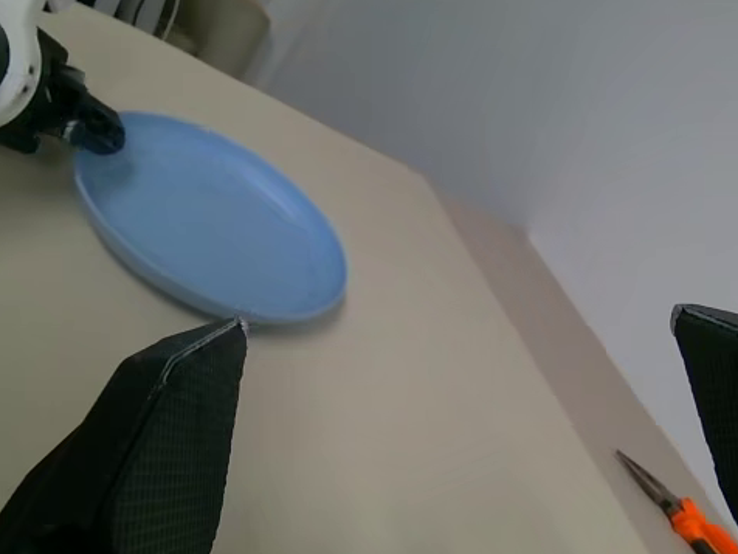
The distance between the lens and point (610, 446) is 543 millimeters.
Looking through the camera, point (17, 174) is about 344 millimeters away.
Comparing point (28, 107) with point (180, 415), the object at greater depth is point (28, 107).
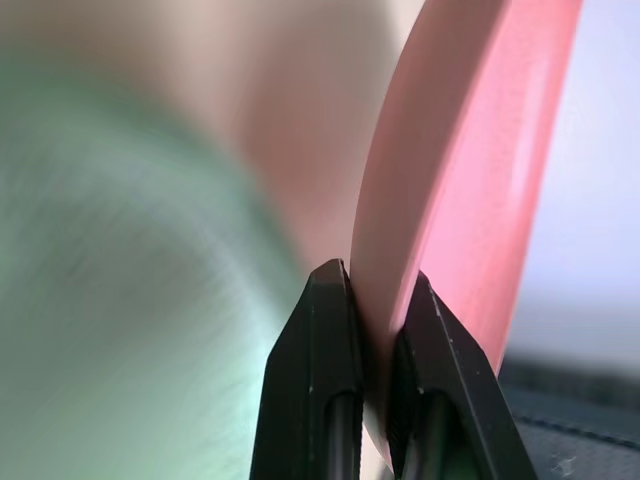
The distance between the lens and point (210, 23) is 145 millimeters.
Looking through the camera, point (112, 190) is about 109 millimeters away.
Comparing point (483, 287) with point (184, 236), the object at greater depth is point (483, 287).
